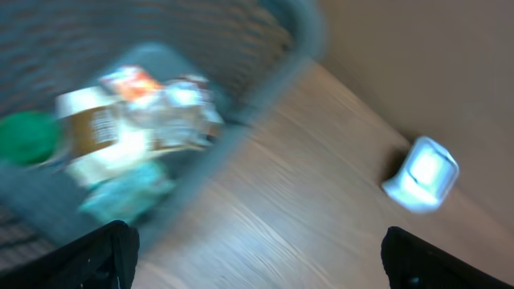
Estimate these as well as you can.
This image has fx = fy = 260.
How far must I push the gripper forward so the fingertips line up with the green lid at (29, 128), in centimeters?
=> about 23.1 cm
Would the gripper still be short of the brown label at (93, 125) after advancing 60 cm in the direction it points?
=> no
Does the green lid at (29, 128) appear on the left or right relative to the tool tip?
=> left
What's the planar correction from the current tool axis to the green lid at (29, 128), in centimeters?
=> 28.9 cm left; 5.2 cm down
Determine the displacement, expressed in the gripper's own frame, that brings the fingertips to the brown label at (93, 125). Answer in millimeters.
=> 247 mm left; 72 mm down; 290 mm forward
